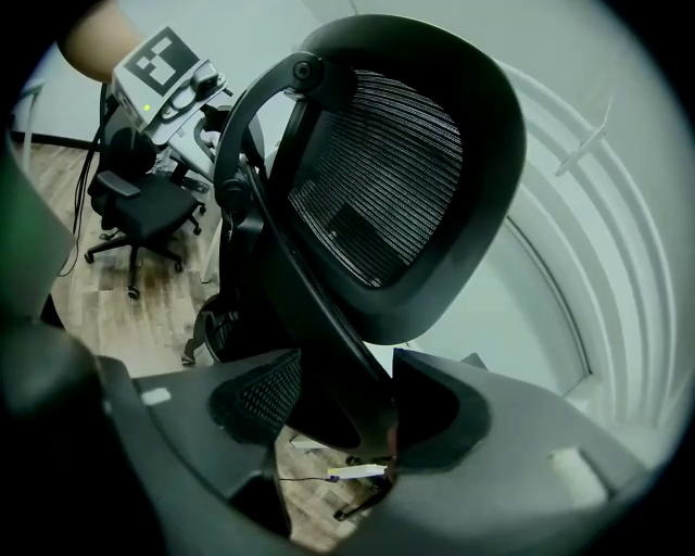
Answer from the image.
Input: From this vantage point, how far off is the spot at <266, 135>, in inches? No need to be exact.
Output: About 58 in
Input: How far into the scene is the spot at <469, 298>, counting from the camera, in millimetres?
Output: About 931 mm
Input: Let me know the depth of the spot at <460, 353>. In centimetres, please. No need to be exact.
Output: About 94 cm
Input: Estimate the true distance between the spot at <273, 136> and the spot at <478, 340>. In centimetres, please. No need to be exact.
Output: About 269 cm
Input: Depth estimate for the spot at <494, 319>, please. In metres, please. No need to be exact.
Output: About 0.85 m
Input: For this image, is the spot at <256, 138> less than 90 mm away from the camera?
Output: No
